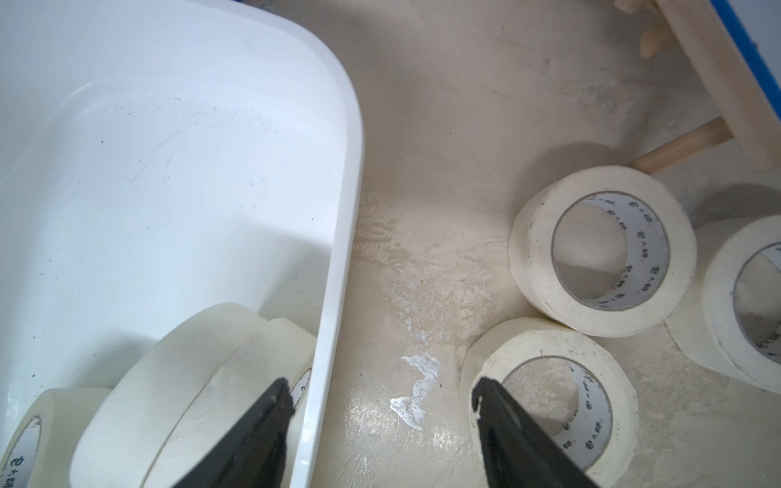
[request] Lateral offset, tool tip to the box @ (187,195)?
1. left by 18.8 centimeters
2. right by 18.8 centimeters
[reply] 1
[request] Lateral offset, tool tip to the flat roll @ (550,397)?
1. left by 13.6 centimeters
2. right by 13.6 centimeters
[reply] 2
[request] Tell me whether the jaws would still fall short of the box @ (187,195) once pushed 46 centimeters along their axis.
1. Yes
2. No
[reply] 2
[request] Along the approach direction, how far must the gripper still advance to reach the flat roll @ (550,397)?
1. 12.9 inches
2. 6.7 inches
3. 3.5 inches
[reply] 3
